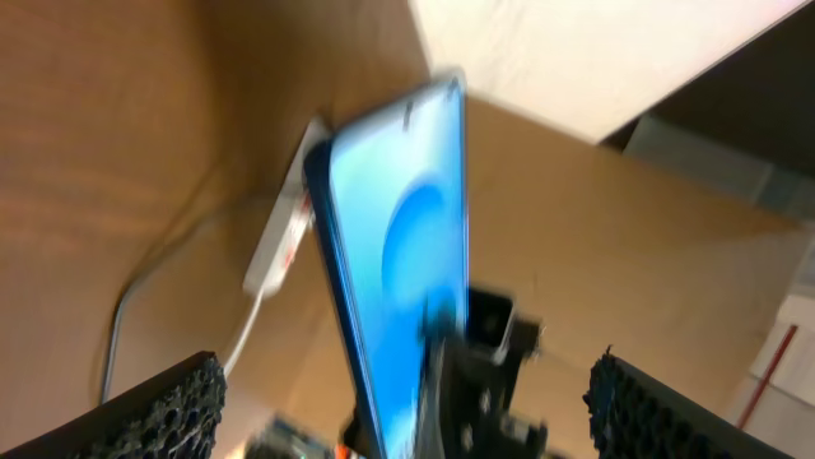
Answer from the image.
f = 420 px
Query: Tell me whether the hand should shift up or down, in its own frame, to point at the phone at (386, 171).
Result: up
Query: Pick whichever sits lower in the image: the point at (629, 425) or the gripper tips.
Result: the point at (629, 425)
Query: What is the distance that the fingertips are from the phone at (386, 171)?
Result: around 2.2 in
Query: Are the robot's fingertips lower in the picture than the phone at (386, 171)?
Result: yes
